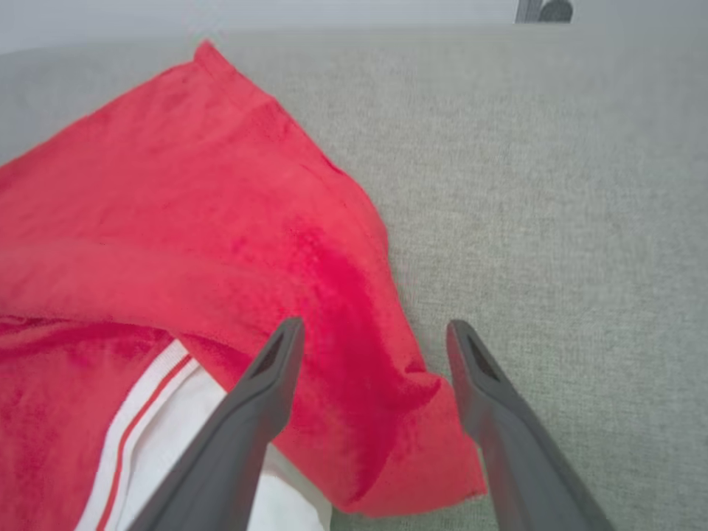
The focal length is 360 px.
The range from the camera to the spot at (306, 299) is 17.2 centimeters.
The real-world distance between the spot at (306, 299) and the spot at (509, 133) is approximately 15.4 centimeters.
Of the pair the spot at (425, 481) and the spot at (99, 228), the one farther out is the spot at (99, 228).
A string stretched from the spot at (692, 267) to the spot at (105, 380) would measure 28.2 centimeters.
From the lens, the spot at (692, 267) is about 16.1 centimeters away.
For the spot at (105, 380) versus the spot at (509, 133), the deeper object is the spot at (509, 133).
The range from the camera to the spot at (499, 323) is 16.0 centimeters.
